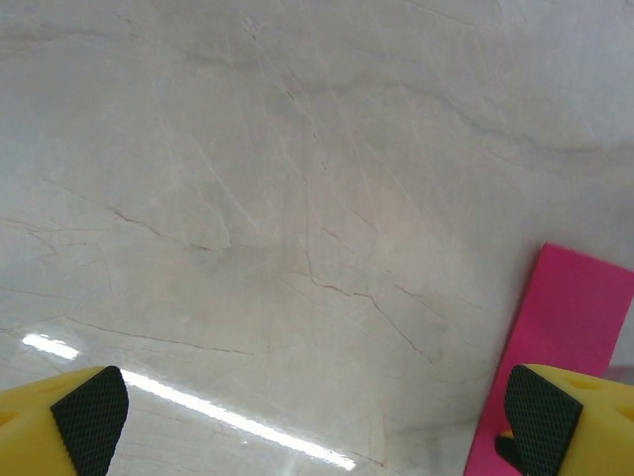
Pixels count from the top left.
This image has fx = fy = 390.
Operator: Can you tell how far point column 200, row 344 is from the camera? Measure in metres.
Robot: Approximately 0.194 metres.
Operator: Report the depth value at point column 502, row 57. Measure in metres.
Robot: 0.228 metres from the camera.
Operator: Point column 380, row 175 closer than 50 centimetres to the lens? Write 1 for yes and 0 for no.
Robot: 1
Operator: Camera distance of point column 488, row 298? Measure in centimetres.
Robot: I'd estimate 24.0 centimetres.
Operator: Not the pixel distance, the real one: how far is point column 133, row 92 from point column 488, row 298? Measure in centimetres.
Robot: Looks like 22.7 centimetres.
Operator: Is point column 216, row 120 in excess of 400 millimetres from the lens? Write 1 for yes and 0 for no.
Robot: 0
